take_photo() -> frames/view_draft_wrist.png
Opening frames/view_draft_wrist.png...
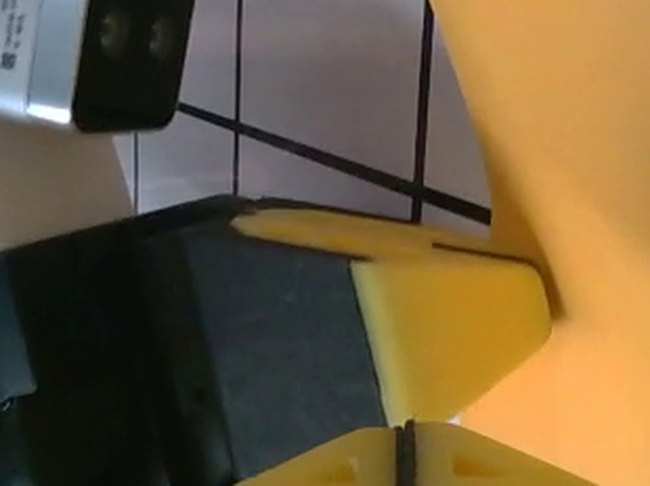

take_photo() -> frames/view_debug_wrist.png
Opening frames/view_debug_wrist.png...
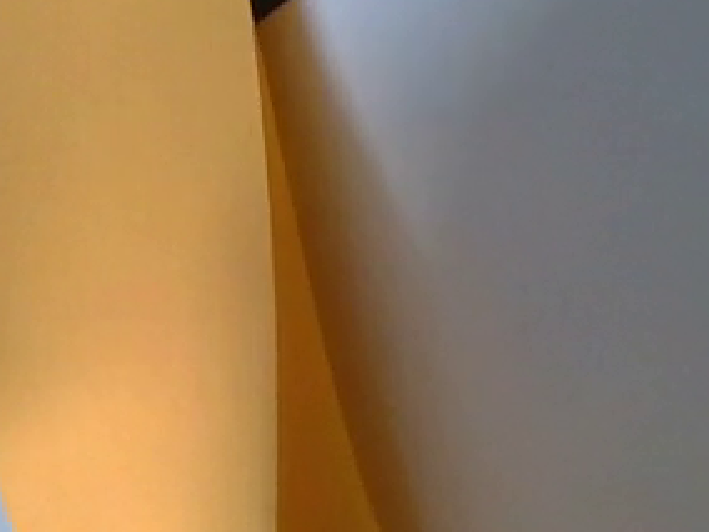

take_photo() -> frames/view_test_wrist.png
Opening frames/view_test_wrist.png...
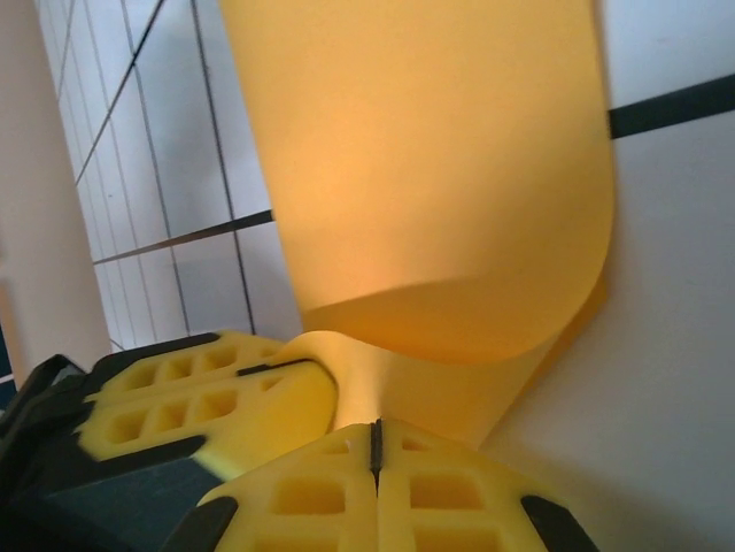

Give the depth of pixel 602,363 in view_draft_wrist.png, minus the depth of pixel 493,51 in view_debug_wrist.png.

0.091 meters.

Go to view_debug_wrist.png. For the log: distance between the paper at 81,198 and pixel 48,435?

Approx. 0.045 meters.

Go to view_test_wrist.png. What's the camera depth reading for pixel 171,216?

Approx. 0.242 meters.

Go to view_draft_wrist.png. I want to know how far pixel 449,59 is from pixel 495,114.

Approx. 0.028 meters.

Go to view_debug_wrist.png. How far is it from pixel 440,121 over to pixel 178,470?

Approx. 0.060 meters.

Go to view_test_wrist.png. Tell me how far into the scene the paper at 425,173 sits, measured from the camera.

Approx. 0.089 meters.

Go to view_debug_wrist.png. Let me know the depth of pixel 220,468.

Approx. 0.104 meters.

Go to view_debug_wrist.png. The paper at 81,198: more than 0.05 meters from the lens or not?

Yes.

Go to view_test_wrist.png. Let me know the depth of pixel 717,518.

Approx. 0.060 meters.

